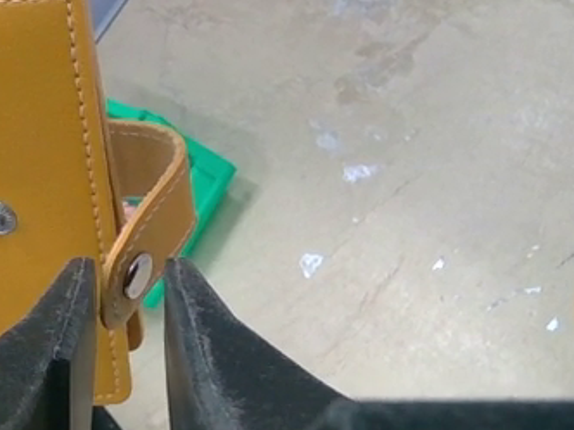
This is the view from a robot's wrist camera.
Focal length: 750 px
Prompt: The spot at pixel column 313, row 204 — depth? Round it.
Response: Around 54 cm.

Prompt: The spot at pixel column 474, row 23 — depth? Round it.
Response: Around 53 cm.

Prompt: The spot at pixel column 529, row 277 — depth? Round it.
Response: Around 46 cm.

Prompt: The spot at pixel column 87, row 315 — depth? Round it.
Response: Around 11 cm.

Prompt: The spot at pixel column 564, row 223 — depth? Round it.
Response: Around 46 cm.

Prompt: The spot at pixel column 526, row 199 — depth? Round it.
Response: Around 47 cm.

